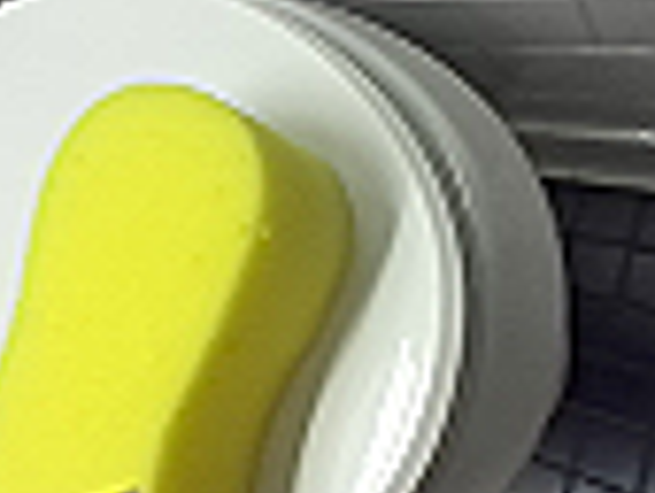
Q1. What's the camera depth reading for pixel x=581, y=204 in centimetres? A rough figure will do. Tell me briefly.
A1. 67 cm or so.

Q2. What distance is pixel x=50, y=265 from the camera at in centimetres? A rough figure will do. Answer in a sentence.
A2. It's 25 cm away.

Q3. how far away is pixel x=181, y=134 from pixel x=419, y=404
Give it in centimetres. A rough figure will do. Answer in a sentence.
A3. I'd say 12 cm.

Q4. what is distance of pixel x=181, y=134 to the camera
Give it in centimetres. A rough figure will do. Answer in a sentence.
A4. I'd estimate 23 cm.

